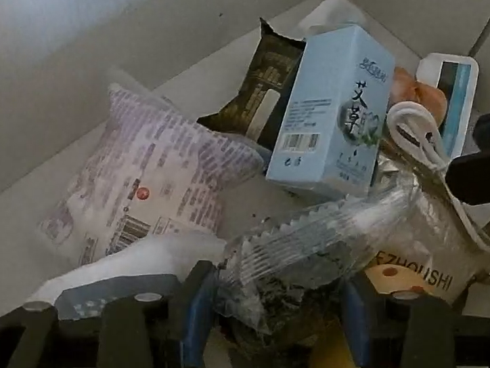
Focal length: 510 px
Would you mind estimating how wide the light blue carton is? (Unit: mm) roughly 40 mm
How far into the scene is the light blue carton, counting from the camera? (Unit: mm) roughly 191 mm
